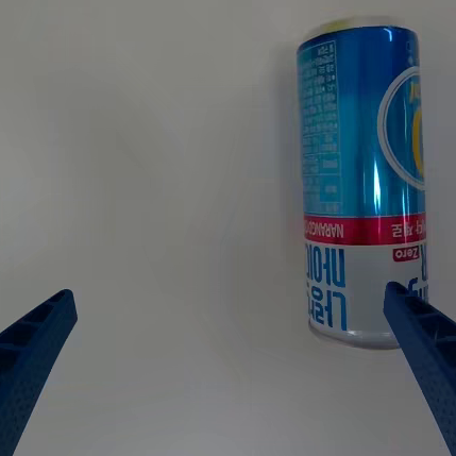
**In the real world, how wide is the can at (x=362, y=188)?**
0.050 metres

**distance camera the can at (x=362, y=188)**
0.165 metres

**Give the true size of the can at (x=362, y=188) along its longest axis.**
0.128 metres

